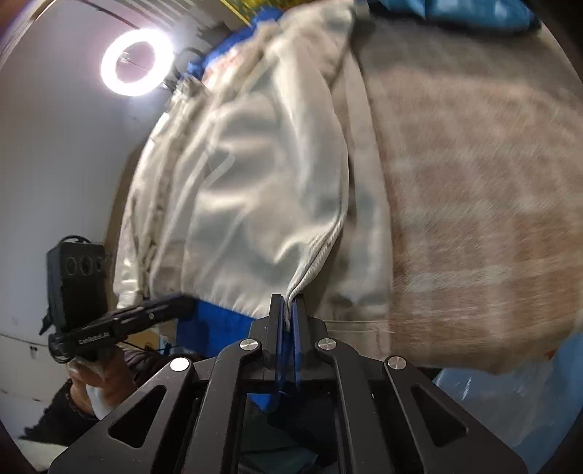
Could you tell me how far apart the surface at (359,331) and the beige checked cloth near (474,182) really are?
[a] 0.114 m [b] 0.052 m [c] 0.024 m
a
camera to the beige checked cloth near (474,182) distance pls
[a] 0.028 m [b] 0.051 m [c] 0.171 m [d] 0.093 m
d
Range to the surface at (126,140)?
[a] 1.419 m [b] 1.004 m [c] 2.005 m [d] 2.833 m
c
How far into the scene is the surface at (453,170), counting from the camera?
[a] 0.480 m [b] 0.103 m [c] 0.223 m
b
